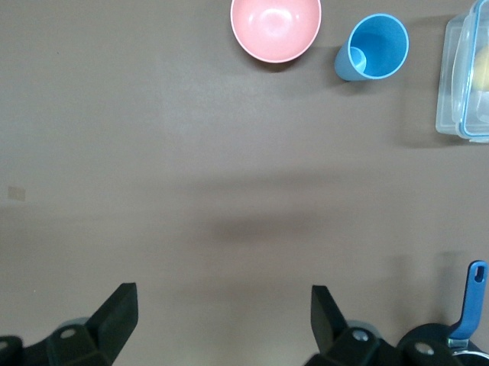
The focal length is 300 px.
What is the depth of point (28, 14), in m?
0.475
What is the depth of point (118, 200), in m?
0.535
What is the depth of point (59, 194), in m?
0.532
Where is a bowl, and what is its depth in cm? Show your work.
Location: (276, 30)
Opposite edges: (233, 31), (318, 31)
Size in the image = 318 - 233 = 85 px
Physical size ≈ 12.7 cm
Depth = focal length × physical size / size in the image = 300 × 12.7 / 85 = 44.8 cm
